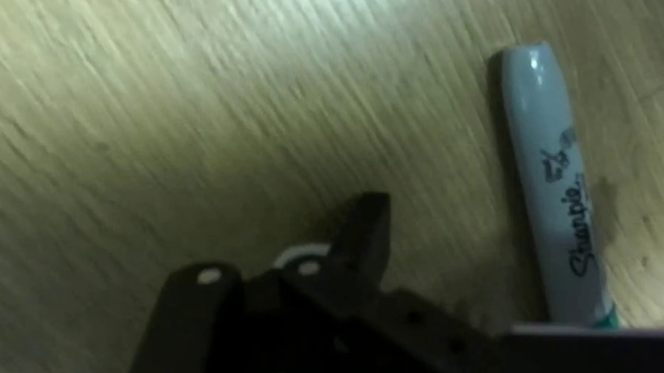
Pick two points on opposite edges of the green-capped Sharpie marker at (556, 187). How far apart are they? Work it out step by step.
Real size ≈ 1.8 cm
Edges: (523, 194), (585, 181)
Size in the image = √((585 - 523)² + (194 - 181)²) = 63 px
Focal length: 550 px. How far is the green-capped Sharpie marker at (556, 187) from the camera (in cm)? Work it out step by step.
Depth = focal length × real size / size in the image = 550 × 1.8 / 63 = 15.7 cm
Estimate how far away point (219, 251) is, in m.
0.144
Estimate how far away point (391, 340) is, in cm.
8.8
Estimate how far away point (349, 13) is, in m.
0.145
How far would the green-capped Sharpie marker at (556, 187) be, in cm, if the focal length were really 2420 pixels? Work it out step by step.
Depth = focal length × real size / size in the image = 2420 × 1.8 / 63 = 69.1 cm
